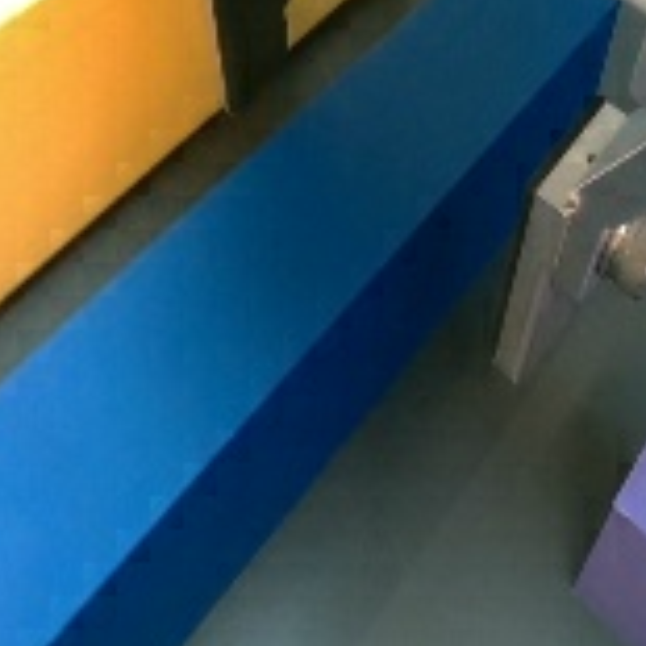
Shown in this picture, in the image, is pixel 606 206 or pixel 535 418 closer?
pixel 606 206

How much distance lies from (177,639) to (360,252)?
0.220 feet

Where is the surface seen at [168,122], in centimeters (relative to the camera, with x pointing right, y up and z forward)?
(-4.5, 4.4, 18.9)

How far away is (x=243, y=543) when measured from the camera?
13.1cm

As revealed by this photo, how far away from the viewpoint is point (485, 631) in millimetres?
129

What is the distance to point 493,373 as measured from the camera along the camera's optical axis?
0.156m

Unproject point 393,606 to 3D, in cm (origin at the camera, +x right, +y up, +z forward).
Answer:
(1.5, -4.3, 13.2)

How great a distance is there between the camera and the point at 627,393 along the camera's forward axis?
0.500ft

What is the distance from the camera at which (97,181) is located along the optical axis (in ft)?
0.587

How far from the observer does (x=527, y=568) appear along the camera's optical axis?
13.4cm

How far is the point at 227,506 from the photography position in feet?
0.391

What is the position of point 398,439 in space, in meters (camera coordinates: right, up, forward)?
(0.017, -0.020, 0.150)

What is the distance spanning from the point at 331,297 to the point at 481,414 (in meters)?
0.050

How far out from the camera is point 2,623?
9.6cm

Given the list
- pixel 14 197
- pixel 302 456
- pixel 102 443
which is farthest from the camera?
pixel 14 197

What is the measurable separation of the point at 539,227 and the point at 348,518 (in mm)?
61

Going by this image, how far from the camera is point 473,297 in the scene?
0.552 ft

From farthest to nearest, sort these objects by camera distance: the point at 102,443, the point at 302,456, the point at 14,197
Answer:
the point at 14,197
the point at 302,456
the point at 102,443

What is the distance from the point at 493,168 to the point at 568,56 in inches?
1.20

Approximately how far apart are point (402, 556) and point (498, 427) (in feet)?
0.109

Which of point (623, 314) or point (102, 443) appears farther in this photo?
point (623, 314)
